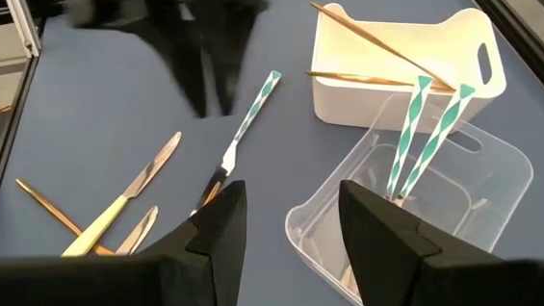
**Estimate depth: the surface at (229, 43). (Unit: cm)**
20.4 cm

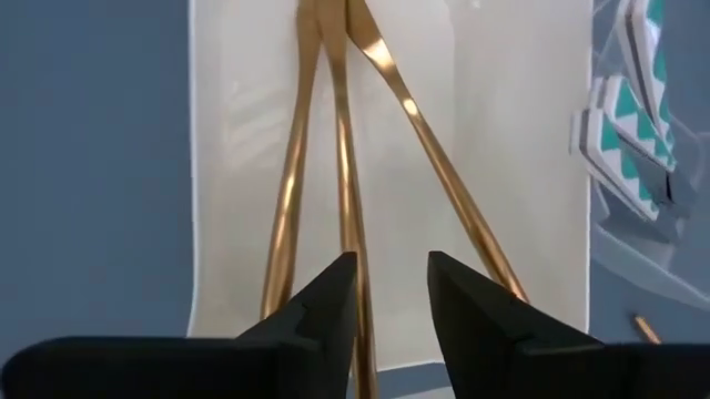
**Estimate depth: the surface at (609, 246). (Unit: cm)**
24.1 cm

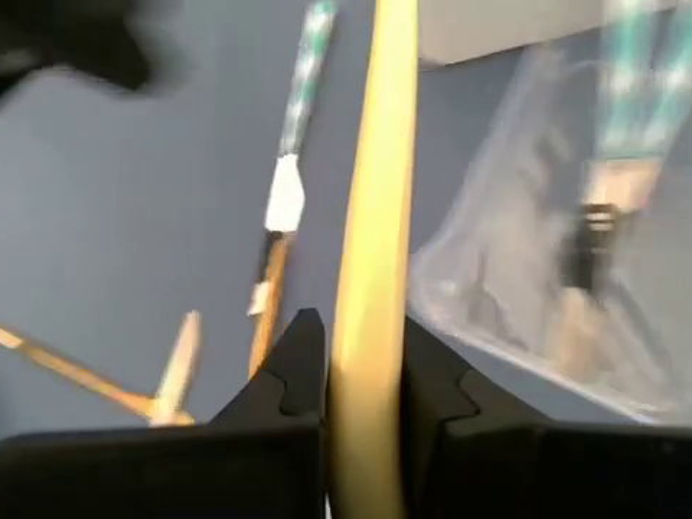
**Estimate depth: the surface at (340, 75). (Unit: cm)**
33.1 cm

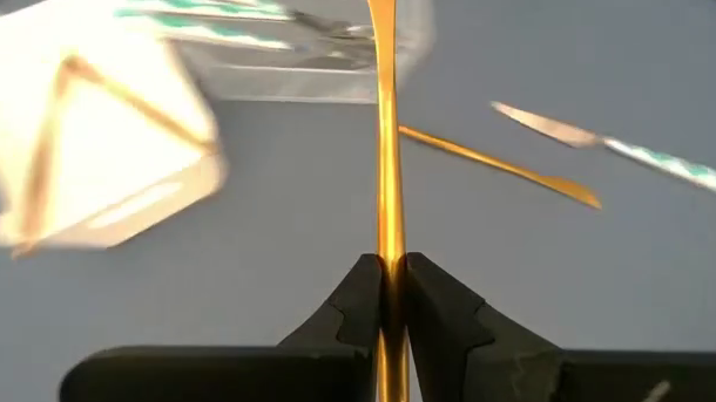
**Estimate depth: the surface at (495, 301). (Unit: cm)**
31.5 cm

